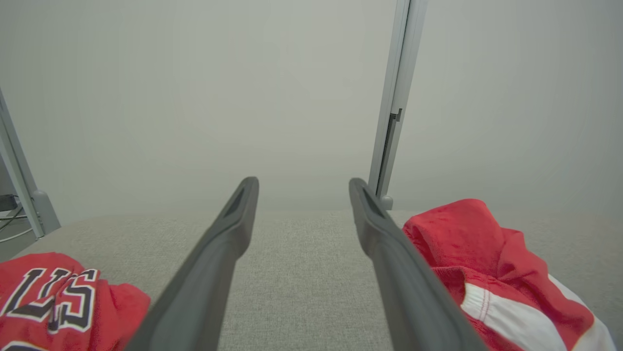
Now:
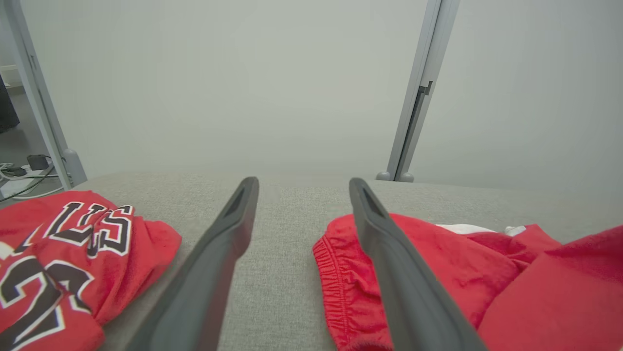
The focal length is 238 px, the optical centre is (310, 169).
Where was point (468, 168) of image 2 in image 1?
[444, 189]
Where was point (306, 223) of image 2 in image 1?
[281, 269]
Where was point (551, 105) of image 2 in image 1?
[515, 126]
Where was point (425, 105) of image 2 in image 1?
[397, 131]
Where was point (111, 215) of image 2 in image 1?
[74, 283]
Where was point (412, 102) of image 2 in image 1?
[384, 130]
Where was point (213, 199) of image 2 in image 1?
[186, 247]
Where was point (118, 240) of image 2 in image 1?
[79, 313]
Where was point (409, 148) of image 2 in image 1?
[386, 173]
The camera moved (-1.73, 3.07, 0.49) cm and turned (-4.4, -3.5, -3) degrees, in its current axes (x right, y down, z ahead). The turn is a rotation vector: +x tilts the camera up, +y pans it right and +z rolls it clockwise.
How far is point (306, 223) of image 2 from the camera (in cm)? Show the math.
Match in image 1: (281, 269)
Lens distortion: small
Without the rotation = (281, 269) rotated by (4.4, 3.5, 3) degrees = (292, 246)
Parallax in y = 246 - 223 = 23 px
Pixels from centre = 246 - 169 = 77 px
Depth = (focal length · move down - pixels from centre · move ahead) / parallax = (238 · 3.07 - 77 · 0.49) / 23 = (730.66 - 37.73) / 23 = 692.93 / 23 = 30.1 cm
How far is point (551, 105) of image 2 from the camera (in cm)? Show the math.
Match in image 1: (515, 126)
Lens distortion: too large to triangulate
Depth by eye ≈ 60.2 cm
